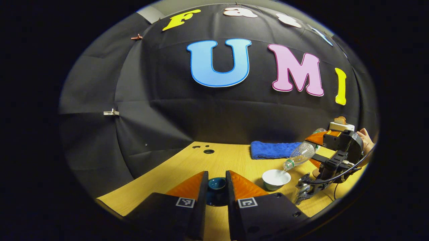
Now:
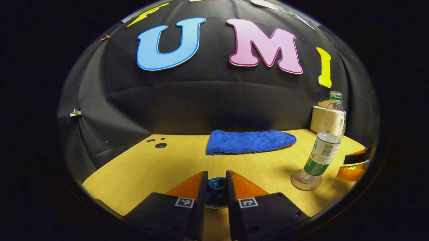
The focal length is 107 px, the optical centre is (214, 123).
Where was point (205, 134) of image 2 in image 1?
[244, 143]
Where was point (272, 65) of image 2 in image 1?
[302, 90]
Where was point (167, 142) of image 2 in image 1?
[213, 148]
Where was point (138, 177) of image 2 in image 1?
hidden
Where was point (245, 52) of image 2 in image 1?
[284, 78]
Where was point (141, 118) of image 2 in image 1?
[189, 126]
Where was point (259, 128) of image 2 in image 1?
[288, 140]
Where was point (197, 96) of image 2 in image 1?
[245, 113]
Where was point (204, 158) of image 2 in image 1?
[251, 161]
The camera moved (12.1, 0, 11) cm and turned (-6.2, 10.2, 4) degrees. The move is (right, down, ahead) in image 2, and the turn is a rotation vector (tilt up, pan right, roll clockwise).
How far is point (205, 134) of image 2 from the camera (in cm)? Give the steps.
In image 1: (244, 143)
Lens distortion: too large to triangulate
Depth by eye ≈ 50.1 cm
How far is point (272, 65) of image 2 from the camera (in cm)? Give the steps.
In image 1: (302, 90)
Lens distortion: too large to triangulate
Depth by eye ≈ 32.1 cm
